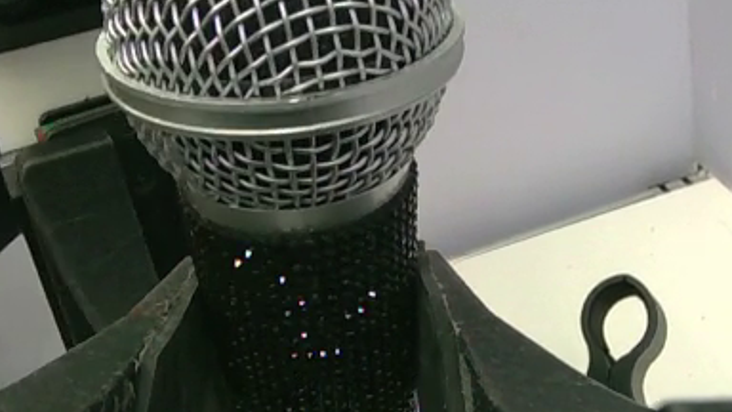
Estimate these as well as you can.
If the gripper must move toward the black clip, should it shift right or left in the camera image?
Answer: right
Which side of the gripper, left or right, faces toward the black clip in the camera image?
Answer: right
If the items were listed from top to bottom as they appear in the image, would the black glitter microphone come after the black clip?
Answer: no
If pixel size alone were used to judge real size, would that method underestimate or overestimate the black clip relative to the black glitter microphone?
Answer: underestimate
